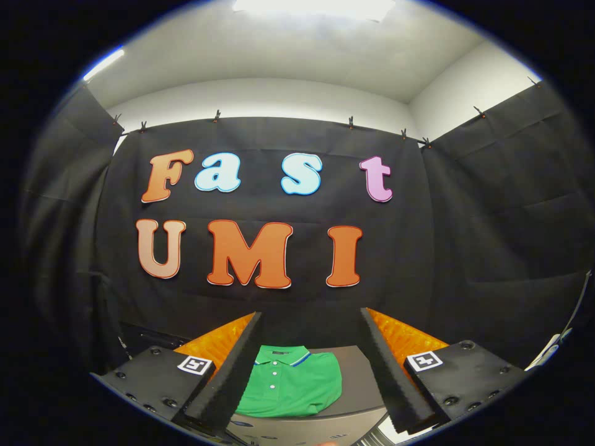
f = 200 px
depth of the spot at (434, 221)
1.00 m
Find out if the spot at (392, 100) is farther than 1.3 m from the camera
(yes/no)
yes
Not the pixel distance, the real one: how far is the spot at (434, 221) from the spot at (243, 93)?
2.10 m
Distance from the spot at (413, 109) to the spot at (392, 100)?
0.30 m
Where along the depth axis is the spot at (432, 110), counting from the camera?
1.44 m
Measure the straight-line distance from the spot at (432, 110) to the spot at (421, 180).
1.36 m
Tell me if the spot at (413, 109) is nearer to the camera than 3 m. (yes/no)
yes
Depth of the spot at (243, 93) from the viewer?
1.53 m
